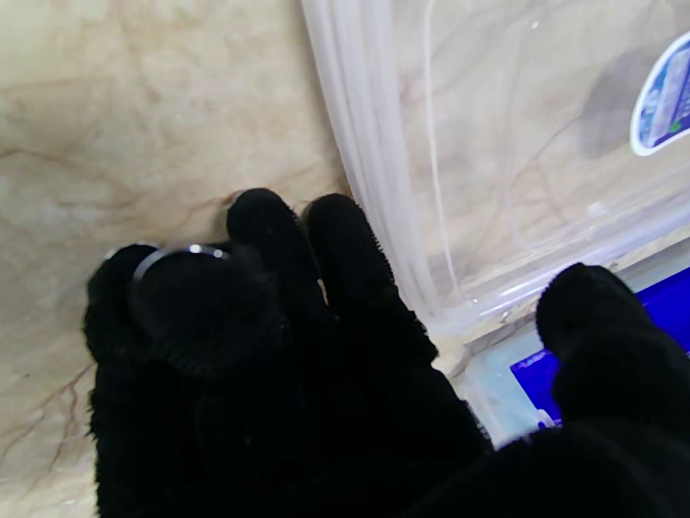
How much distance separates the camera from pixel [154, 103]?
83 mm

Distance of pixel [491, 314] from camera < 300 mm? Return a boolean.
true

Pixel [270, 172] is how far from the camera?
102 mm

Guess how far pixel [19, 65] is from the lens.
72 mm

